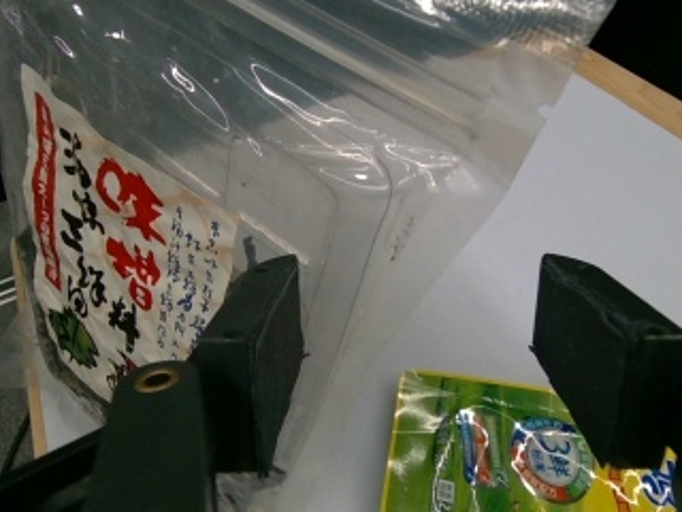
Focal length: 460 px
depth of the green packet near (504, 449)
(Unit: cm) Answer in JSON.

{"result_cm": 21.8}

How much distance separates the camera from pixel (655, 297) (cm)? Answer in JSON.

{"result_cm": 27.8}

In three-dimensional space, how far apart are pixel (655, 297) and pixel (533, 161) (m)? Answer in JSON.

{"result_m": 0.140}

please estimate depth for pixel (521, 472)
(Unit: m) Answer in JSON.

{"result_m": 0.211}

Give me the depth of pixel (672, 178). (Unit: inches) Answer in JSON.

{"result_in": 13.3}

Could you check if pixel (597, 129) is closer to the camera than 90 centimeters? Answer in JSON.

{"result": true}

